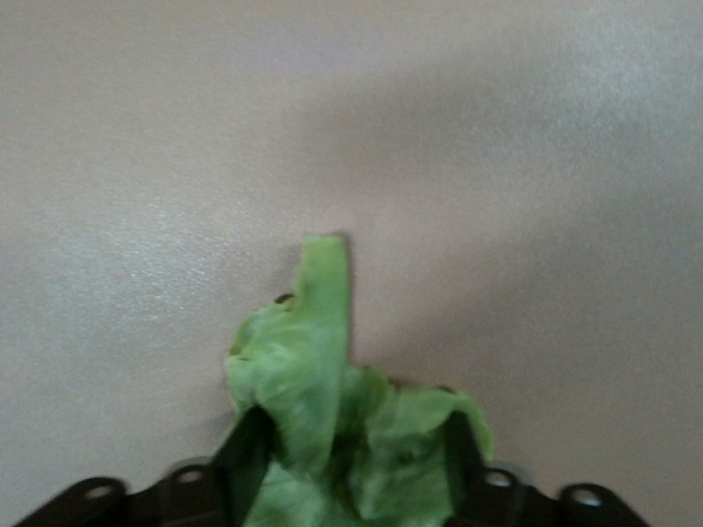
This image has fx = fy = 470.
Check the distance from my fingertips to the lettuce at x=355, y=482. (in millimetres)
24 mm.
